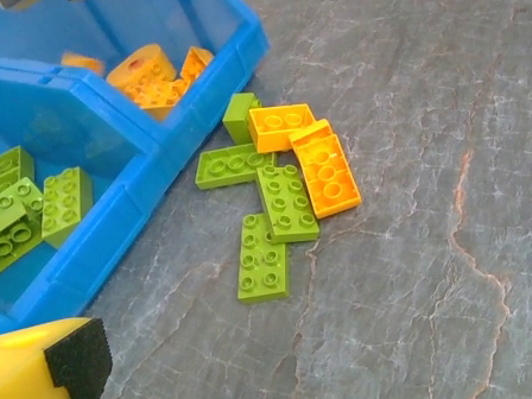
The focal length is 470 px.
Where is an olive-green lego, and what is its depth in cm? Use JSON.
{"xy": [242, 102], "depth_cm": 38.4}
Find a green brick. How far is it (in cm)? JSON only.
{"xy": [229, 166], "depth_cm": 36.8}
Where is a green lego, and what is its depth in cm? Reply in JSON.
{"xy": [264, 268], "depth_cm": 30.5}
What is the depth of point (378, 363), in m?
0.26
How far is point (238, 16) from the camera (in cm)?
40.7
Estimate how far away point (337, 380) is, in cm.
26.0
